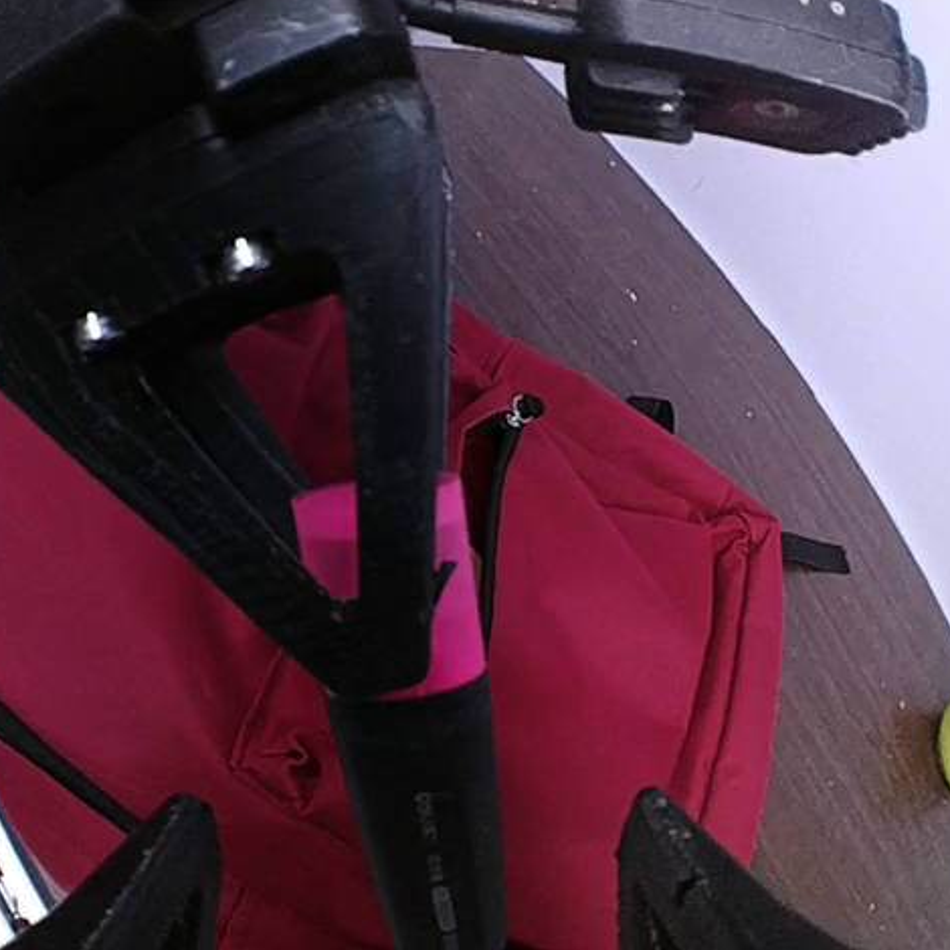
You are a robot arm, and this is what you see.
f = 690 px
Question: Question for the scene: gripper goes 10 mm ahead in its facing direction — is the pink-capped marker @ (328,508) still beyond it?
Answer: Yes.

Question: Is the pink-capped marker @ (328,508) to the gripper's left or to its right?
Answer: Left.

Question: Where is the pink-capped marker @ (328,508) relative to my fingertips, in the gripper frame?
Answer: Left 12 mm, up 43 mm, forward 22 mm.

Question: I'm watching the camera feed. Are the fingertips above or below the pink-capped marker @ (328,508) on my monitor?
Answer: Below.

